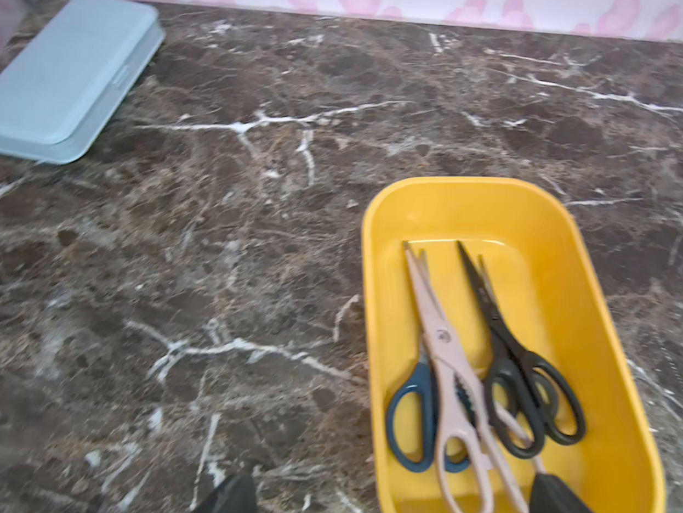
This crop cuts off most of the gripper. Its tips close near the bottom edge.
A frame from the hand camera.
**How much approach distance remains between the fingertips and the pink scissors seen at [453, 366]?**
0.15 meters.

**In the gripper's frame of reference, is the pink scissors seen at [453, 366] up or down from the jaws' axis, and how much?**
0.08 meters down.

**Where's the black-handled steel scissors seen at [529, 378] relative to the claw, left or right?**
Right.

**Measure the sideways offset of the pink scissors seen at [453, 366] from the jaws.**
0.04 meters right.

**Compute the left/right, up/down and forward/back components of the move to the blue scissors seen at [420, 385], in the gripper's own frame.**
0.02 meters right, 0.09 meters down, 0.14 meters forward.

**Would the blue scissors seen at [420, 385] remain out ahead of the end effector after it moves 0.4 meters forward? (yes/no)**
No.

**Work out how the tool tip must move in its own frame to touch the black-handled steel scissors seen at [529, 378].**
0.10 meters right, 0.09 meters down, 0.15 meters forward.

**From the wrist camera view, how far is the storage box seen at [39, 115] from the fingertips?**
0.42 meters.

